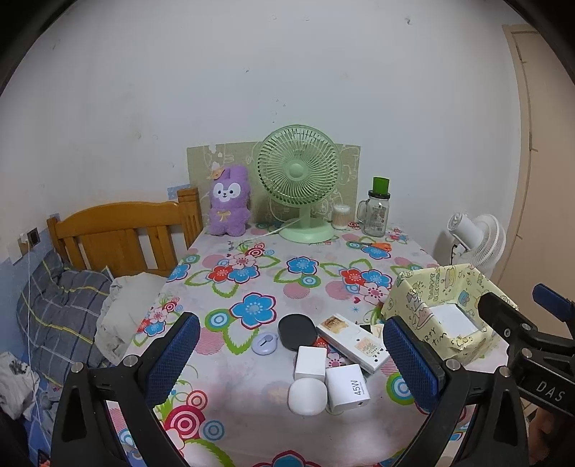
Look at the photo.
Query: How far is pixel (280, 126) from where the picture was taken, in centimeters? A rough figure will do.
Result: Estimated at 63cm.
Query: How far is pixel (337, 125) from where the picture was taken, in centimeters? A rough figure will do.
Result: Estimated at 64cm.
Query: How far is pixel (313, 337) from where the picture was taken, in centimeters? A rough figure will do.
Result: Estimated at 31cm.
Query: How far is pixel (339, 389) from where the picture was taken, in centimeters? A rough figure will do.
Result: Estimated at 22cm.
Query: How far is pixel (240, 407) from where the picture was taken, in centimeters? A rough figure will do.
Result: Estimated at 22cm.
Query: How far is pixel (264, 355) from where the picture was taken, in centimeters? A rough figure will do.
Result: Estimated at 30cm.
